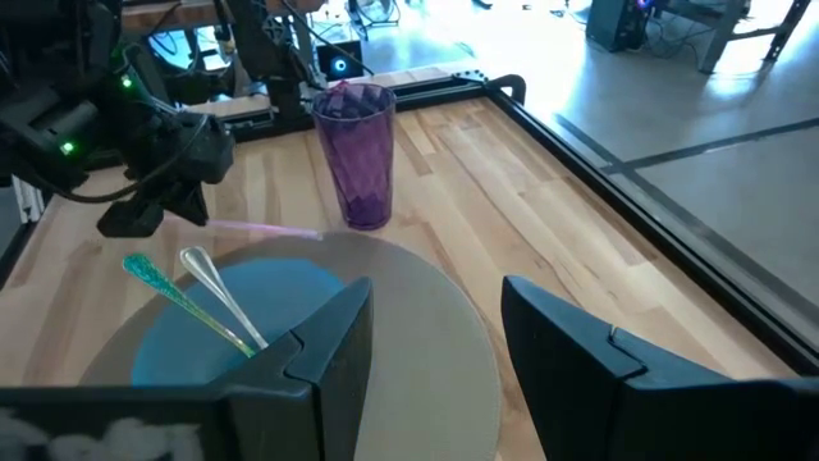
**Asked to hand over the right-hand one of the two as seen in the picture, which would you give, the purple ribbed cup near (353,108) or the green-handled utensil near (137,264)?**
the purple ribbed cup

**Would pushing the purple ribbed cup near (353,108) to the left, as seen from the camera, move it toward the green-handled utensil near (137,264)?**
yes

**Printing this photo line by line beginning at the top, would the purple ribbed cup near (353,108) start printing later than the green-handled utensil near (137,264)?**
no

